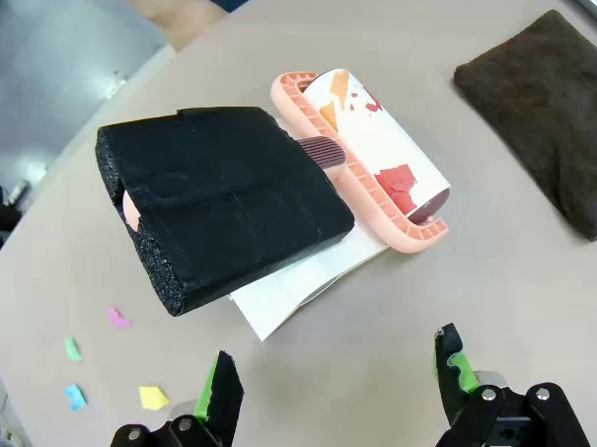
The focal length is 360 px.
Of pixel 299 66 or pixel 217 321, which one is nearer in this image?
pixel 217 321

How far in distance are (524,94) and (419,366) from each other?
0.22 metres

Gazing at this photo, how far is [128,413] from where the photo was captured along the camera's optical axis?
0.25m

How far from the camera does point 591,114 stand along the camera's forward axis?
0.21m

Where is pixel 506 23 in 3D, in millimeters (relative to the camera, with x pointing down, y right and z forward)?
(-182, 188, 250)

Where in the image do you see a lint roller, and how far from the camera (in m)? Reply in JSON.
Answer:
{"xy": [379, 151], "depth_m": 0.190}

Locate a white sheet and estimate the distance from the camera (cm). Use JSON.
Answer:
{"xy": [299, 284], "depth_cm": 18.4}

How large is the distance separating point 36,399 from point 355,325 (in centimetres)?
33.3

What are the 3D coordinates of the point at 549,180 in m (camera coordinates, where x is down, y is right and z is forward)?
(-0.033, 0.183, 0.217)

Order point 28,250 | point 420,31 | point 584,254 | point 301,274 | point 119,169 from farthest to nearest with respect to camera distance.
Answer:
point 28,250 → point 420,31 → point 584,254 → point 301,274 → point 119,169

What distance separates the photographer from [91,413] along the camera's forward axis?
0.833ft

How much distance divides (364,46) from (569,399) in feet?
1.06

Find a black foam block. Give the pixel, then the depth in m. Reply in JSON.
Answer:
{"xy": [220, 203], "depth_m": 0.129}

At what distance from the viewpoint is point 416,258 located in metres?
0.23

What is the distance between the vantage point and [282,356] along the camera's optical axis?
23.6 centimetres

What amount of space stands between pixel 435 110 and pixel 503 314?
0.513 ft

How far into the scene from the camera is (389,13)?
0.27 m

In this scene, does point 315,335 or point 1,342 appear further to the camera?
point 1,342

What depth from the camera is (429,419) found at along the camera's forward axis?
0.687 ft

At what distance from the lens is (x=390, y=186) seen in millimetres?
182
